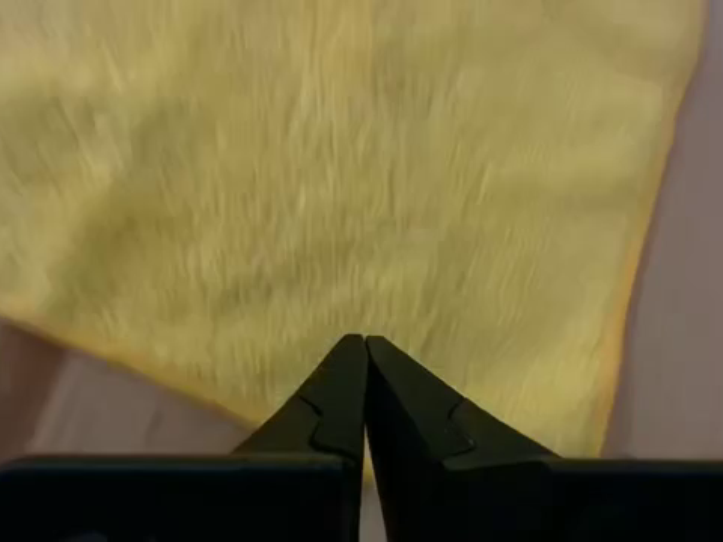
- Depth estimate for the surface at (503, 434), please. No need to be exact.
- Close to 0.06 m.
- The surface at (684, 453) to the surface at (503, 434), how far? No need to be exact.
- Close to 0.12 m.
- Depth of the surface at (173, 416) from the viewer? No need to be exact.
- About 0.12 m.
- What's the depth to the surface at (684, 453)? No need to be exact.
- Looks like 0.15 m.
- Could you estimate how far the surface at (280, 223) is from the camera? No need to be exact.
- It's 0.13 m away.
